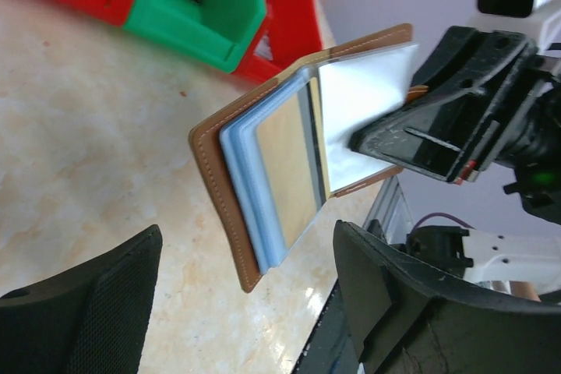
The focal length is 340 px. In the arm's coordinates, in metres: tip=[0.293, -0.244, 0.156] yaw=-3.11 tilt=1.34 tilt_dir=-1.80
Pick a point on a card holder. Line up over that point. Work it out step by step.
Card holder: pixel (204, 135)
Where the gripper would land: (228, 235)
Offset right in the image ~ -0.033 m
Offset up in the image ~ 0.032 m
Image right, in the arm's axes = (cos(yaw), sin(yaw)) = (cos(-3.11), sin(-3.11)) = (-1.000, -0.032)
Image up, in the arm's axes = (-sin(yaw), cos(yaw)) = (0.032, -1.000)
Move = offset right * image right + offset up * image up = -0.033 * (-1.000, -0.032) + 0.032 * (0.032, -1.000) = (0.034, -0.031) m
Target = tip + move = (0.293, -0.244) + (0.034, -0.031) = (0.327, -0.275) m
Distance to move = sqrt(0.034**2 + (-0.031)**2) = 0.046 m
Lined up before the move (within 0.02 m)? 0.046 >= 0.02, so no
